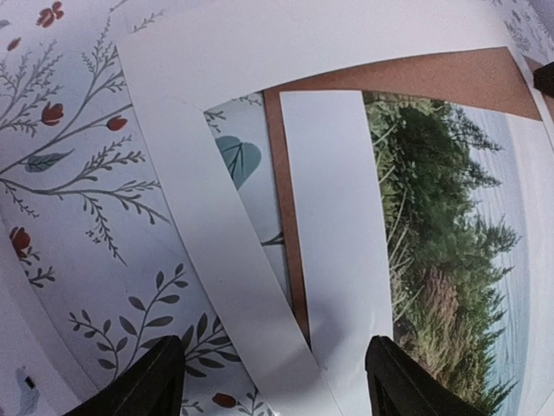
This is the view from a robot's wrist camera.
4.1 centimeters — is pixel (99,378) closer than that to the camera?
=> Nope.
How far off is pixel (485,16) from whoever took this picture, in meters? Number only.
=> 0.173
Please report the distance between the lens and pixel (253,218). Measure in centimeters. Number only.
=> 10.7
